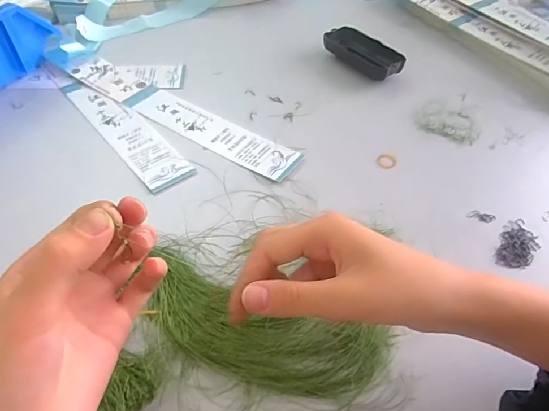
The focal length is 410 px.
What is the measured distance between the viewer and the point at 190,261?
0.329 m

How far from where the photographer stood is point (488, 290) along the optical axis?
0.195 meters

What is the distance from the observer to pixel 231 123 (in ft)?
1.478

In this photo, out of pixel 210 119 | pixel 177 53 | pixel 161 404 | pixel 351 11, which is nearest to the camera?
pixel 161 404

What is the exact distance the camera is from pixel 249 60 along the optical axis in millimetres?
537

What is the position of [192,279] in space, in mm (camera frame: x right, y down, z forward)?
(-62, 56, 314)

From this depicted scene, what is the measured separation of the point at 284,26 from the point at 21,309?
55.2 centimetres

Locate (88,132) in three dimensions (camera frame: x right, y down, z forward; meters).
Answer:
(-0.193, -0.076, 0.436)

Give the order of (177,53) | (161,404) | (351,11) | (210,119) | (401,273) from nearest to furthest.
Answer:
1. (401,273)
2. (161,404)
3. (210,119)
4. (177,53)
5. (351,11)

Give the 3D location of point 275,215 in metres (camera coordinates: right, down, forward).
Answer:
(0.001, 0.009, 0.365)

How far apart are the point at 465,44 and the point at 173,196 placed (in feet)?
1.483

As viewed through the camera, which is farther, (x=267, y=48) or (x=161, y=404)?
(x=267, y=48)

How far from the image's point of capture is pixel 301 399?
26.2 centimetres

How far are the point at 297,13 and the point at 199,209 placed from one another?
0.418 m

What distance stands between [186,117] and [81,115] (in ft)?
0.371

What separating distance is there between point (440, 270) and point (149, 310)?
20.5 centimetres

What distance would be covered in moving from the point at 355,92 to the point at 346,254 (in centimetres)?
32.9

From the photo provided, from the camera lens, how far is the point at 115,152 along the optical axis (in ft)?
1.367

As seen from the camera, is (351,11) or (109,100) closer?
(109,100)

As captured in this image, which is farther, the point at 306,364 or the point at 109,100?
the point at 109,100

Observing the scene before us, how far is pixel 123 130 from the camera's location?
1.439 ft

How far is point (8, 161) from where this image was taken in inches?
15.90

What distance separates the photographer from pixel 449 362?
26.9 cm
